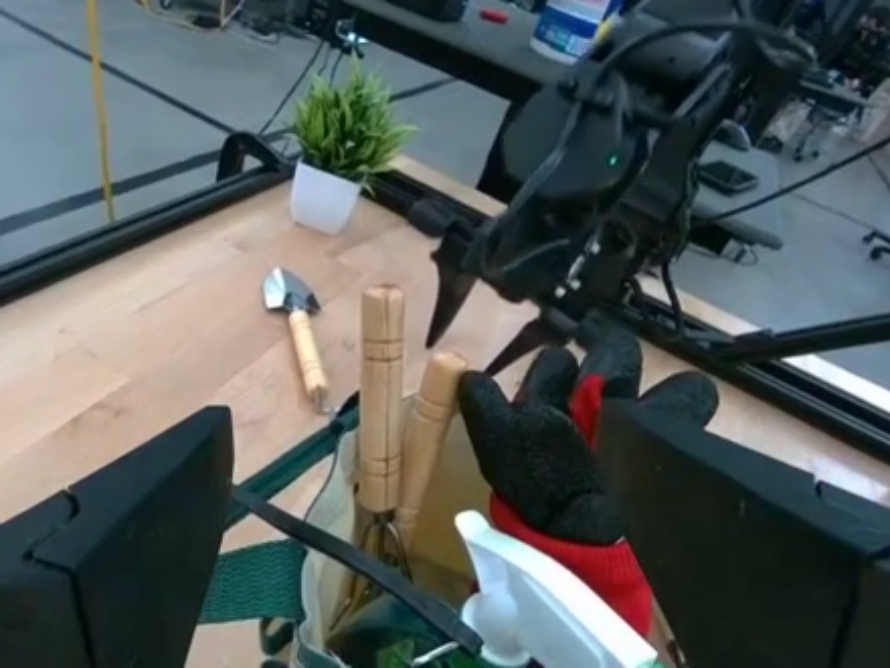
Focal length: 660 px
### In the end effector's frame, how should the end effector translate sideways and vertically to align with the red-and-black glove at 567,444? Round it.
It's 7 cm right and 8 cm down.

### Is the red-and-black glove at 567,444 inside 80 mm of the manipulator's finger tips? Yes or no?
no

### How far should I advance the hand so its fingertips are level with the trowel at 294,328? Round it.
The trowel at 294,328 is 39 cm ahead.

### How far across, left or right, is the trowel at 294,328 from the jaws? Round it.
Roughly 6 cm left.

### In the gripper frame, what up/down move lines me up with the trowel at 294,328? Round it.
It's 14 cm down.

